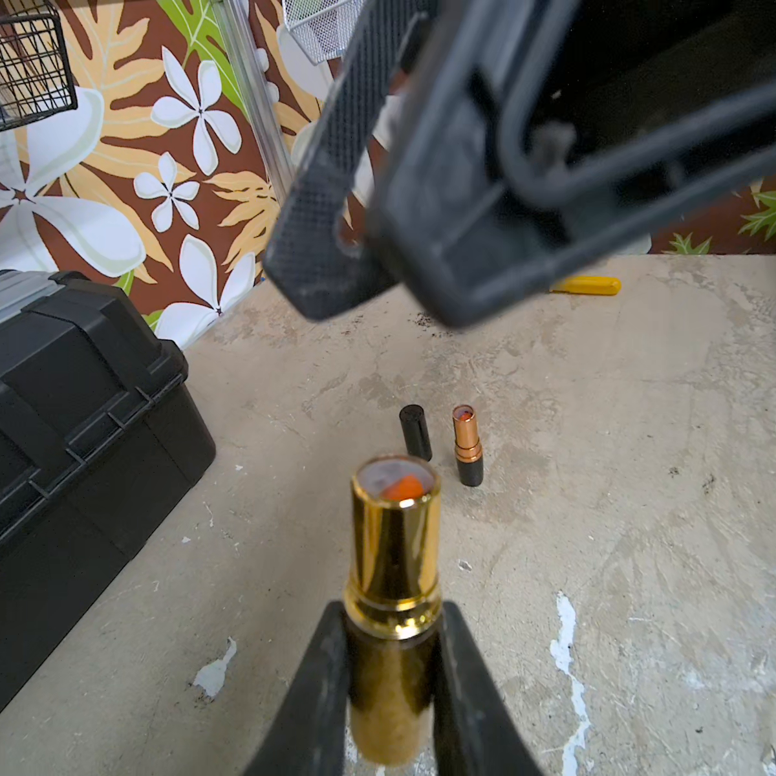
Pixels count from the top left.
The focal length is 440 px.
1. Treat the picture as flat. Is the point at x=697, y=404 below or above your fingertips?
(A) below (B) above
B
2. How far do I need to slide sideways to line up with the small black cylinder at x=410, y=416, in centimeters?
Right by 1.2 centimeters.
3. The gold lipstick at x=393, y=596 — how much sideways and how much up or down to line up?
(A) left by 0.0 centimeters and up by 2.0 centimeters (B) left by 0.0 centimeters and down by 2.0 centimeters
A
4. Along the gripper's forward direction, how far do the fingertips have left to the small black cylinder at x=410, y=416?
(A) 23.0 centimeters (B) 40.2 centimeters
A
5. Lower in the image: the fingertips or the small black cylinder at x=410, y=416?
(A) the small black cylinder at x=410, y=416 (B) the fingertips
B
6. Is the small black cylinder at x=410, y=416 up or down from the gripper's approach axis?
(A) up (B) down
B
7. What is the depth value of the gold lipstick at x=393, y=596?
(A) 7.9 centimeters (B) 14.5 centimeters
A
